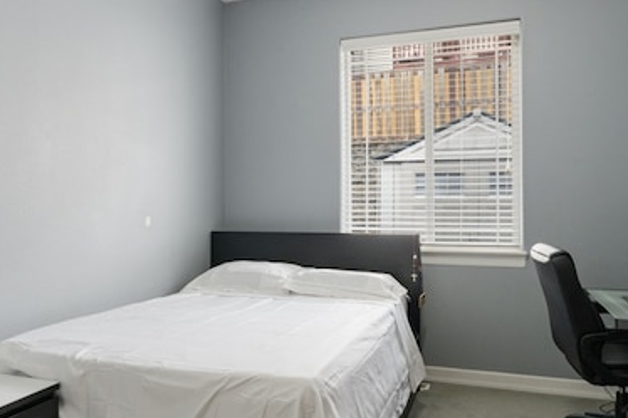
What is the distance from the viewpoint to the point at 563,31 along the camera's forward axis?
345 cm

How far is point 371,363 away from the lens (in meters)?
2.19

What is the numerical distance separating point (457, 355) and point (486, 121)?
1656 millimetres

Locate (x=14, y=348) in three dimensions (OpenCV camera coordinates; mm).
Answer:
(-1197, 555, 2046)

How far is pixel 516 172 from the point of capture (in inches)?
143

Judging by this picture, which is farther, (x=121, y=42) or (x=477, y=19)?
(x=477, y=19)

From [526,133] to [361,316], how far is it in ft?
5.89

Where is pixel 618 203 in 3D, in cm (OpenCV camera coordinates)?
(194, -4, 336)

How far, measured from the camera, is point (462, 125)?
3.74m

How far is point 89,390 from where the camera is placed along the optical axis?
74.2 inches

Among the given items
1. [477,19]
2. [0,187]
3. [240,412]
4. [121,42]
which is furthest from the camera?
[477,19]

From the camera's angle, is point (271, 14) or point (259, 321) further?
point (271, 14)

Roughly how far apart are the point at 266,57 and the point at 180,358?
2853 mm

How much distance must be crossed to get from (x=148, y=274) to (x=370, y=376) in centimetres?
180

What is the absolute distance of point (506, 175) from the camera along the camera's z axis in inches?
144

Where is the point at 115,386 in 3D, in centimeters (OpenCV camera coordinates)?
(-72, 64, 185)

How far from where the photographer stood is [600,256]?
3.39m

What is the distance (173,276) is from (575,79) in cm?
301

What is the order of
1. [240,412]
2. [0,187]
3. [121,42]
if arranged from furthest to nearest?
[121,42] > [0,187] > [240,412]

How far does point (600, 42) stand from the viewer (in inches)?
133

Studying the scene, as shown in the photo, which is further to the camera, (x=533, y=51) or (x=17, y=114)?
(x=533, y=51)

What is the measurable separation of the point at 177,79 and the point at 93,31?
828mm

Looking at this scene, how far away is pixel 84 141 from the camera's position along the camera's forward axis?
110 inches
